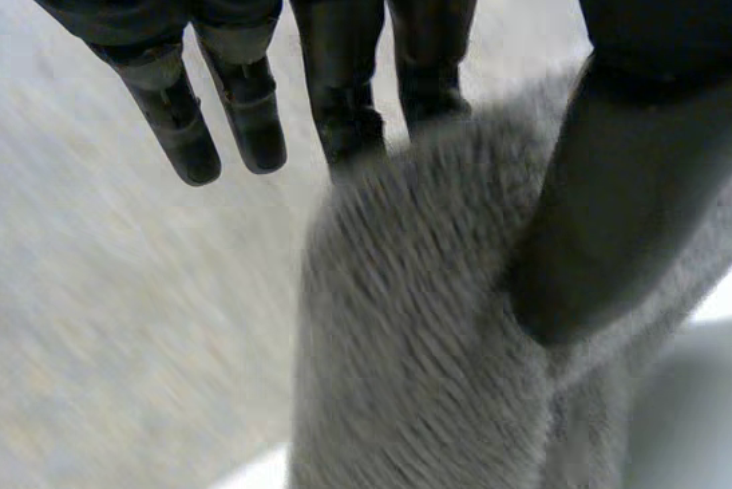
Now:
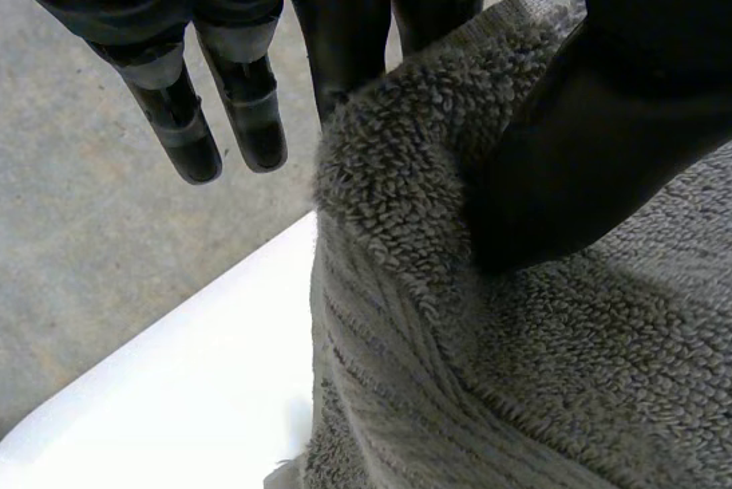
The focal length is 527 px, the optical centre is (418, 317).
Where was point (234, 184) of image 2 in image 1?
[151, 457]
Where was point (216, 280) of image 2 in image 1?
out of view
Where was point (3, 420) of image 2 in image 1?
out of view
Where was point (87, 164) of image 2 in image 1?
[5, 437]
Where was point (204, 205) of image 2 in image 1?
[115, 477]
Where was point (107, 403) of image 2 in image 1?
out of view
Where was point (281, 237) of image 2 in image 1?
out of view
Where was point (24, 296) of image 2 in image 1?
out of view
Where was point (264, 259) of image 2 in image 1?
out of view
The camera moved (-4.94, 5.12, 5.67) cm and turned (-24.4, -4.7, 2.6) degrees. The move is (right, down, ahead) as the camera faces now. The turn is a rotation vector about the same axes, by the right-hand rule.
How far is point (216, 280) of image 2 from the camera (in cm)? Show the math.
Same point in image 1: out of view, so can't triangulate
Depth ≈ 56.8 cm
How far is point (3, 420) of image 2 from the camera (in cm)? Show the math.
Same point in image 1: out of view, so can't triangulate
Depth ≈ 52.1 cm
